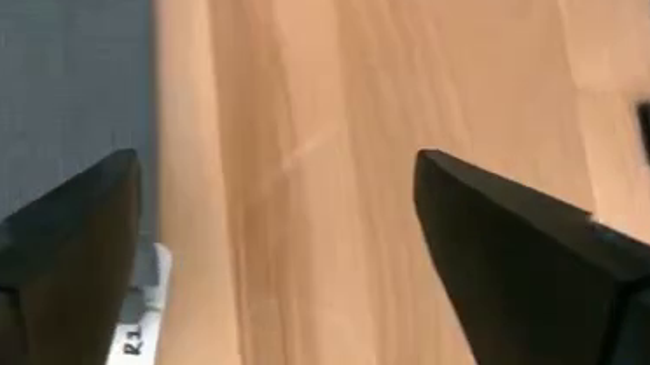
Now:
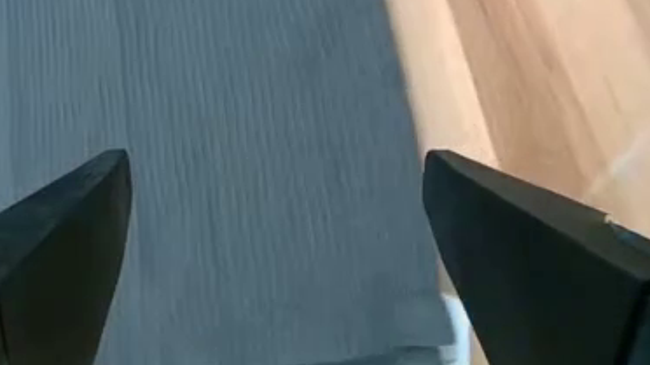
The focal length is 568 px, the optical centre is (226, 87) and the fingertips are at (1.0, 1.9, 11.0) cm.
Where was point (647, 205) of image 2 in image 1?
[318, 181]
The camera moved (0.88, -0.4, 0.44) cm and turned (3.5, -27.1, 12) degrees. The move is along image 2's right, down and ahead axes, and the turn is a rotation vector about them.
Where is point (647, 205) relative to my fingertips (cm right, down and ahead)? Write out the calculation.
Match in image 1: (318, 181)
Lens distortion: small, but the parallax is too slight for a reliable depth
Depth ~ 15.2 cm
Right of the camera = (x - centre x) * depth / focal length = (647 - 226) * 15.2 / 568 = 11.3 cm
Down from the camera = (y - centre y) * depth / focal length = (205 - 87) * 15.2 / 568 = 3.2 cm
From the fingertips = (right, down, depth) - fingertips = (11.3, 3.2, 15.2) - (1.0, 1.9, 11.0) = (10.3, 1.3, 4.2) cm
Between the fingers? no
